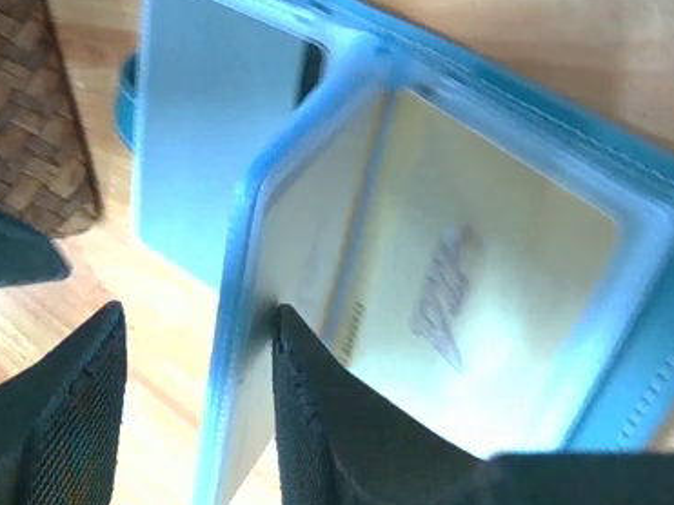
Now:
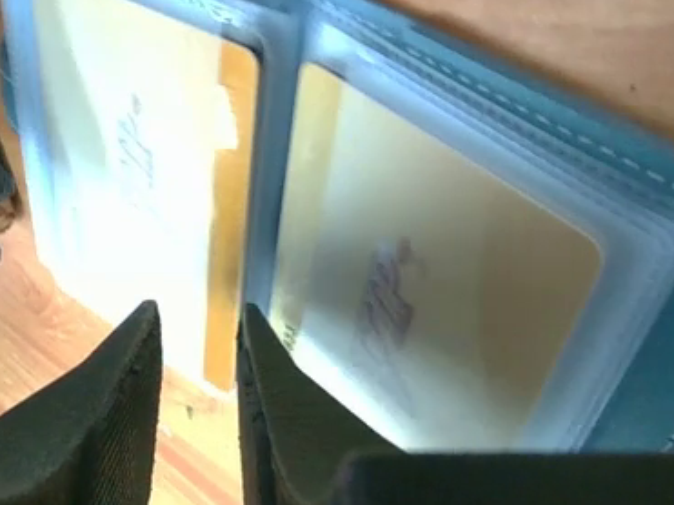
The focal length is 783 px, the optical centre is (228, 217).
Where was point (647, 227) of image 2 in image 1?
[651, 210]
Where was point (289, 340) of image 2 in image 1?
[358, 317]
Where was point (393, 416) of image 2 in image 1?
[442, 373]
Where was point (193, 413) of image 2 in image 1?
hidden
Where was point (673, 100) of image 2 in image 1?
[671, 123]
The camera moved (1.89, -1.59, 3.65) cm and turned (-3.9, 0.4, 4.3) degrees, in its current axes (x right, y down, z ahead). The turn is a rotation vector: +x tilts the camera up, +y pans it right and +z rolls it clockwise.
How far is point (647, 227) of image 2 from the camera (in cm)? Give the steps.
Same point in image 1: (651, 210)
Lens distortion: small
With the camera's turn undone = (651, 210) rotated by (3.9, -0.4, -4.3) degrees = (642, 125)
Disparity in y = 125 - 227 = -102 px
Pixels from centre = 125 - 217 = -92 px
Depth = (focal length * move down - pixels from centre * move ahead) / disparity = (783 * (-1.59) - (-92) * 3.65) / (-102) = (-1244.97 - (-335.8)) / (-102) = -909.17 / (-102) = 8.9 cm
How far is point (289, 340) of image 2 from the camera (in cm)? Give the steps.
Same point in image 1: (358, 317)
Lens distortion: small
With the camera's turn undone = (358, 317) rotated by (3.9, -0.4, -4.3) degrees = (357, 253)
Disparity in y = 253 - 340 = -87 px
Pixels from centre = 253 - 217 = 36 px
Depth = (focal length * move down - pixels from centre * move ahead) / disparity = (783 * (-1.59) - 36 * 3.65) / (-87) = (-1244.97 - 131.4) / (-87) = -1376.37 / (-87) = 15.8 cm
